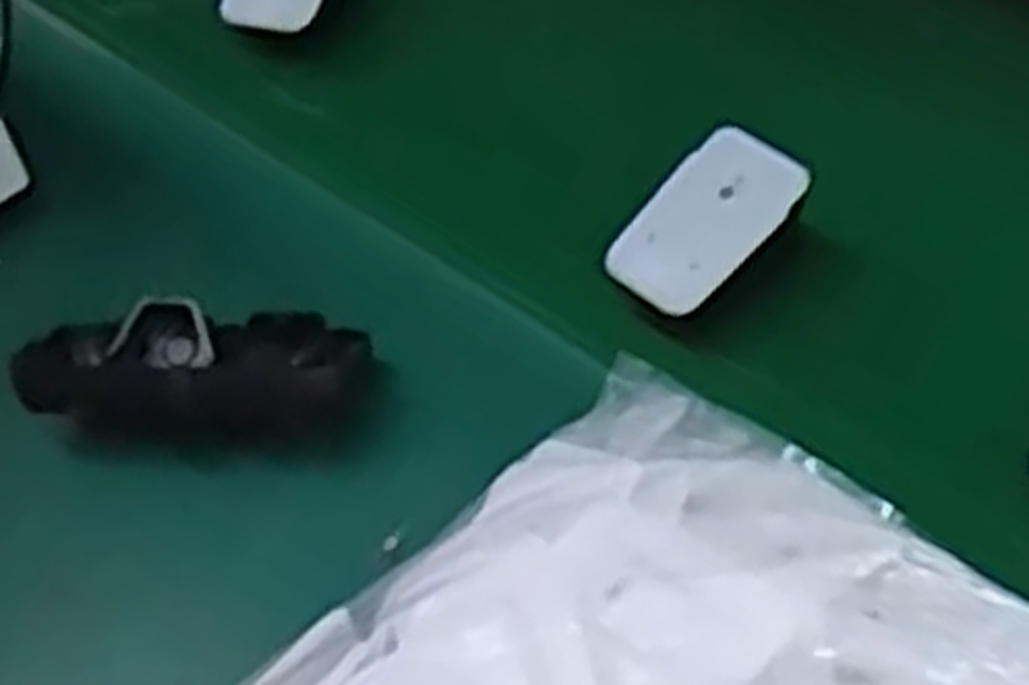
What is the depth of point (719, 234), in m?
0.536
